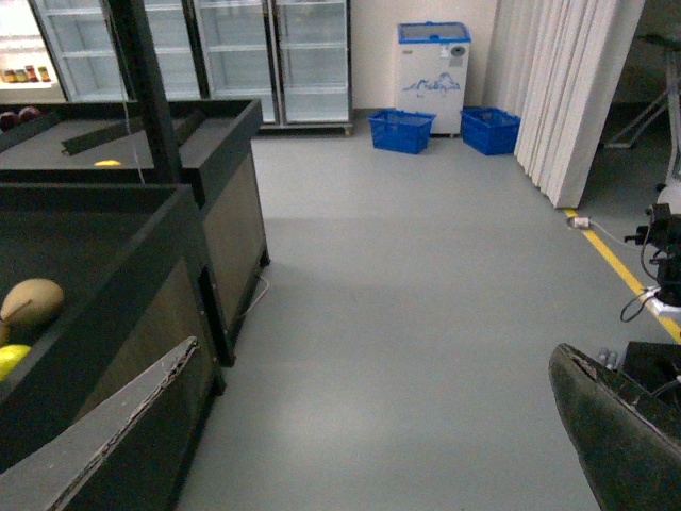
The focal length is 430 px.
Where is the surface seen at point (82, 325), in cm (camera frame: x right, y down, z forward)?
(-40.2, 10.1, 65.4)

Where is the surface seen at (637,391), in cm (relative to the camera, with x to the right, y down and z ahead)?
(5.7, 2.5, 8.0)

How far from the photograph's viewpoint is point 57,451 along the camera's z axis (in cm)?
6.6

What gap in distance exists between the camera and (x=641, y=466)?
74 mm

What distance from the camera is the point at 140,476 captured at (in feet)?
0.246

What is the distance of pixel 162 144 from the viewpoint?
995mm

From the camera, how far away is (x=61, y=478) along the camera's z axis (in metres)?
0.060

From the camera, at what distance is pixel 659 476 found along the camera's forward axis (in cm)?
7.0

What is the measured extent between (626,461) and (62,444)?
0.096m

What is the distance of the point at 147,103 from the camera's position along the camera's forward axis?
95.2cm

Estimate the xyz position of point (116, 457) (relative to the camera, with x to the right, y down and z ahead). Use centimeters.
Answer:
(-3.6, 3.2, 6.8)

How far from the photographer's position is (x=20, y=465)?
0.201 feet

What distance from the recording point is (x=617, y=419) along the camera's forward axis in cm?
7.8
